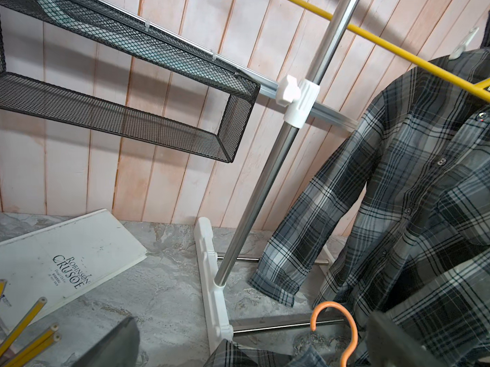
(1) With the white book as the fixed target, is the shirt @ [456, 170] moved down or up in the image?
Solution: Down
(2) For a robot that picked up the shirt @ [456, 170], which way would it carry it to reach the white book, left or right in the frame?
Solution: Left
